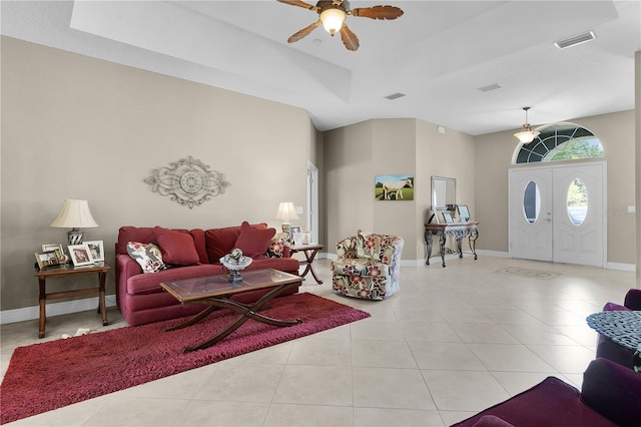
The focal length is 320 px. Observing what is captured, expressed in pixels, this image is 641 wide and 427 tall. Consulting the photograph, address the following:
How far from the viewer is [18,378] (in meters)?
2.25

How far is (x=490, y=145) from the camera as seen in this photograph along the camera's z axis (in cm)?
807

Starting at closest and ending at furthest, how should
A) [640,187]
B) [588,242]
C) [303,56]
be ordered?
[640,187] < [303,56] < [588,242]

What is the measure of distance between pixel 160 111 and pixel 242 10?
186 centimetres

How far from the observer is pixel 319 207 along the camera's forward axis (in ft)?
25.3

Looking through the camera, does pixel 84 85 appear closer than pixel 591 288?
Yes

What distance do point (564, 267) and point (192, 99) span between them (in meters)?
7.66

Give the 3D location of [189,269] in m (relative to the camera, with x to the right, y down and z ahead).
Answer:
(-1.46, 0.62, 3.55)

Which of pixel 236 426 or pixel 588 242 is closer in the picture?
pixel 236 426

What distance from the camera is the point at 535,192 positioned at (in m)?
7.37

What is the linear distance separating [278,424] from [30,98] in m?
4.29

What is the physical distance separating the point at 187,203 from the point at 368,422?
3853mm

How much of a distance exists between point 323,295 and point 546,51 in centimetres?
424

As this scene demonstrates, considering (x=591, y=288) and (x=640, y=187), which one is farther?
(x=591, y=288)

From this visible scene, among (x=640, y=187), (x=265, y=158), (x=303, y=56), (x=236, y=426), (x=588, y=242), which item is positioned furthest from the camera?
(x=588, y=242)

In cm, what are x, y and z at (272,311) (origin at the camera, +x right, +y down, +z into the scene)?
(-55, 113, 368)

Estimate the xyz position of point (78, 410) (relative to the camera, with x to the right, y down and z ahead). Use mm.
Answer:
(-1463, 1190, 1928)

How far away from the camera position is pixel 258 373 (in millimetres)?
2350

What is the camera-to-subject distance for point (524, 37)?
363 centimetres

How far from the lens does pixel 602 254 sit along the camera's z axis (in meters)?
6.42

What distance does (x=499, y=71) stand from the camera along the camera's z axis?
4.52 metres

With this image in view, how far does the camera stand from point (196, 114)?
4.73 meters

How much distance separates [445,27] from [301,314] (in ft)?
12.3
